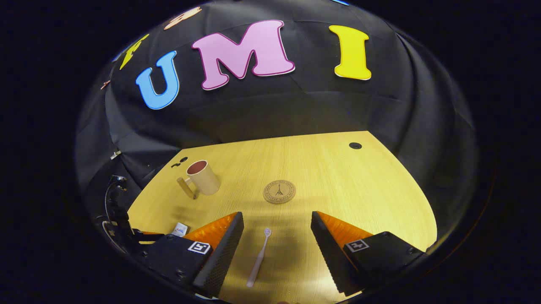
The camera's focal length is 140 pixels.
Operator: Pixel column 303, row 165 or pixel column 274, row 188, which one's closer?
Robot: Pixel column 274, row 188
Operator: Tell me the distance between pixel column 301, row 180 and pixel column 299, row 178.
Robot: 1.4 cm
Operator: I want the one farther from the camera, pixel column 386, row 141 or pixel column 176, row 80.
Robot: Pixel column 386, row 141
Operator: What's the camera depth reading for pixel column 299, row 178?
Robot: 39.1 cm
